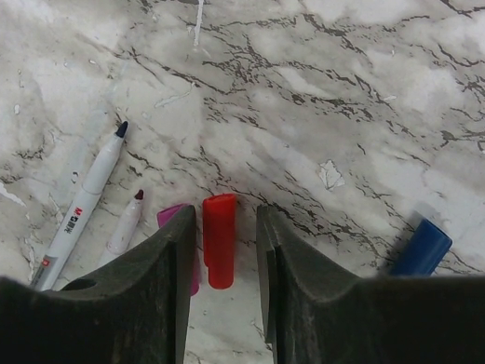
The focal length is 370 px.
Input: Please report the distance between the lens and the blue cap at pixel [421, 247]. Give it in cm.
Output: 13.2 cm
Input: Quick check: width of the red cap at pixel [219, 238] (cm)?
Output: 1.4 cm
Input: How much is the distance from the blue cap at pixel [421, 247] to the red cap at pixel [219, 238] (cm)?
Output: 7.7 cm
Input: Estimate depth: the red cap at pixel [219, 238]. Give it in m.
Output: 0.151 m
